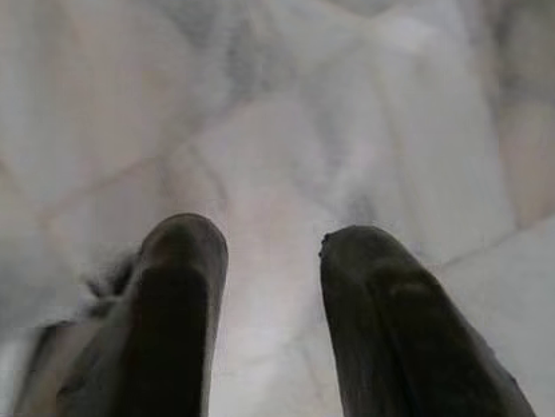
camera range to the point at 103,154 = 62 cm
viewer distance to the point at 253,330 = 66 cm
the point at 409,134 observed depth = 68 cm
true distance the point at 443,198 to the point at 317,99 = 20 cm
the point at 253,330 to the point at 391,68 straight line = 36 cm
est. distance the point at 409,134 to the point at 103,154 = 37 cm
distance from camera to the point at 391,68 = 68 cm
